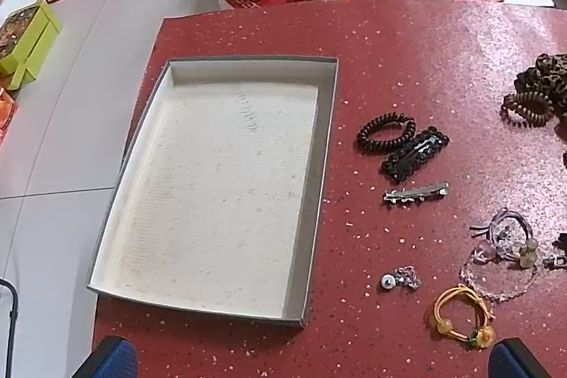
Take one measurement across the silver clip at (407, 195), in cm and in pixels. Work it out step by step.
Physical size ≈ 6.7 cm
Endpoints: (382, 200), (448, 189)
Size in the image = sqrt((448 - 382)^2 + (200 - 189)^2) = 67 px
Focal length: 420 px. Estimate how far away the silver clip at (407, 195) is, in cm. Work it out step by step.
Distance = focal length * physical size / size in the image = 420 * 6.7 / 67 = 42.0 cm
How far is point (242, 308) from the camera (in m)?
0.37
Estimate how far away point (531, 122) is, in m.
0.43
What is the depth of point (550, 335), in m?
0.33
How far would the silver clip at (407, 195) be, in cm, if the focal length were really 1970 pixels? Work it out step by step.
Distance = focal length * physical size / size in the image = 1970 * 6.7 / 67 = 197.0 cm
